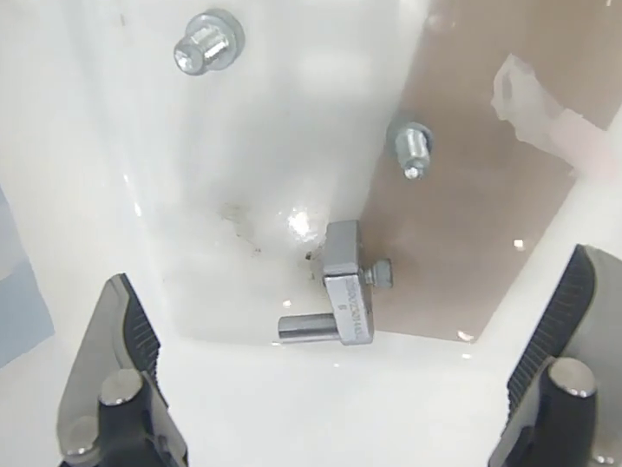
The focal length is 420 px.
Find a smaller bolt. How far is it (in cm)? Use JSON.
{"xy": [409, 147], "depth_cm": 11.2}
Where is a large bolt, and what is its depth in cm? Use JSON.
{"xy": [208, 39], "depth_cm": 9.8}
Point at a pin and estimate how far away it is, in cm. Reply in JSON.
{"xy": [343, 303], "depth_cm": 12.7}
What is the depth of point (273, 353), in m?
0.185
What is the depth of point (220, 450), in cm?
24.5
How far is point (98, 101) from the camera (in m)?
0.113
